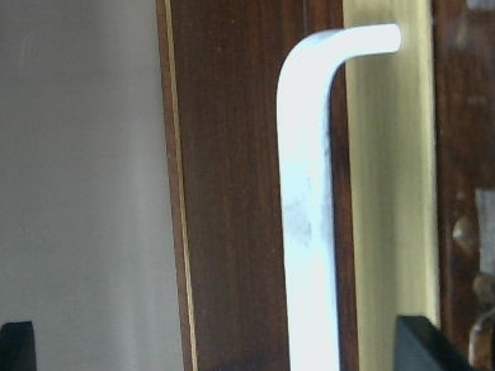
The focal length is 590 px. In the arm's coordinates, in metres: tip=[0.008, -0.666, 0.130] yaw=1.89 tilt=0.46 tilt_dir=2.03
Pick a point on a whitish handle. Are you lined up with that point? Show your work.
Whitish handle: at (310, 233)
Where the gripper would land: (66, 228)
Error right in the image ≈ 0.017 m
Error up in the image ≈ 0.029 m
Image right, in the arm's axes = (cos(yaw), sin(yaw)) = (cos(1.89), sin(1.89)) = (-0.314, 0.949)
Image up, in the arm's axes = (-sin(yaw), cos(yaw)) = (-0.949, -0.314)
Move = error right × image right + error up × image up = 0.017 × (-0.314, 0.949) + 0.029 × (-0.949, -0.314) = (-0.033, 0.007) m
New position = tip + move = (0.008, -0.666) + (-0.033, 0.007) = (-0.025, -0.659) m
Length of the move = √((-0.033)² + 0.007²) = 0.034 m
Lined up (within 0.02 m)? 0.034 ≥ 0.02, so no
